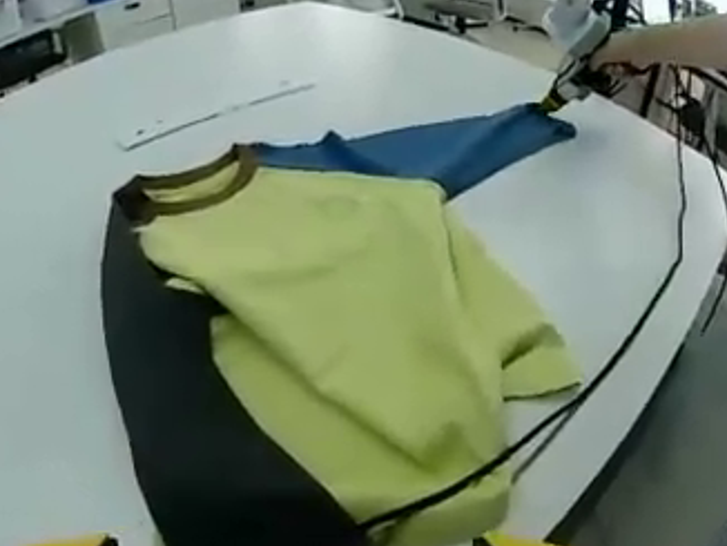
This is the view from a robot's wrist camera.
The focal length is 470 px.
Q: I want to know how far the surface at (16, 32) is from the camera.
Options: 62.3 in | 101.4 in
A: 62.3 in
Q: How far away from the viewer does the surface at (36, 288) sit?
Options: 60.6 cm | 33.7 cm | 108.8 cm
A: 33.7 cm
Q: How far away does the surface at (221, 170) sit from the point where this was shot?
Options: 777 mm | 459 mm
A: 459 mm
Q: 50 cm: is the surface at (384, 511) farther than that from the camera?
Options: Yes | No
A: No
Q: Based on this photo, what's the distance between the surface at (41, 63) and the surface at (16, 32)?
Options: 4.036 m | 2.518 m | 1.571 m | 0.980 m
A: 0.980 m
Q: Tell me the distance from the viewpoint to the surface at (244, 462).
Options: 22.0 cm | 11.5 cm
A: 22.0 cm
